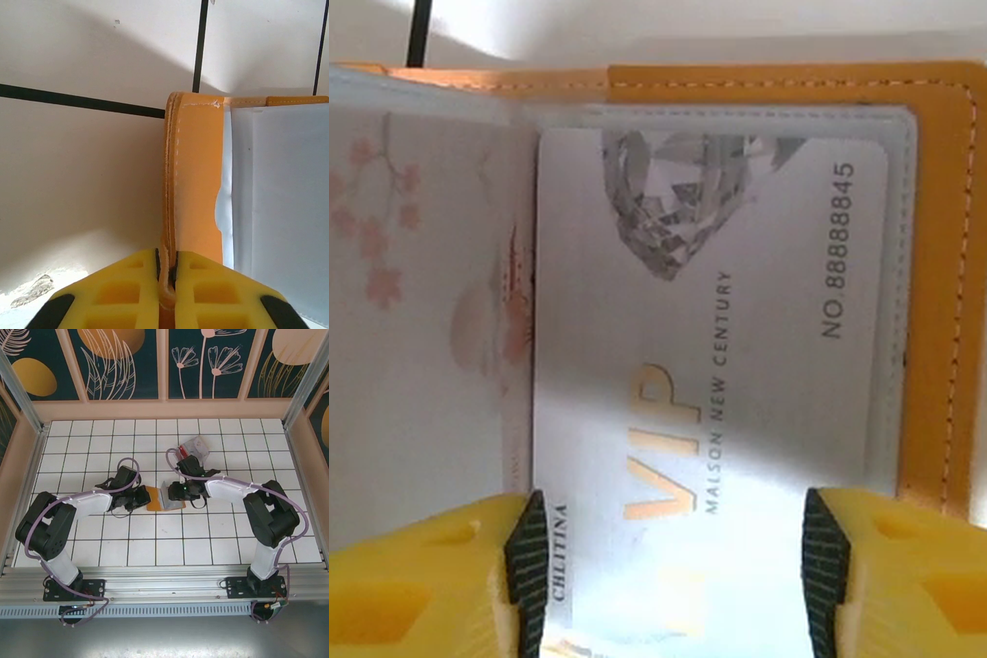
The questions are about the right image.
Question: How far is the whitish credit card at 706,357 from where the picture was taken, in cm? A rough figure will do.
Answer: 12

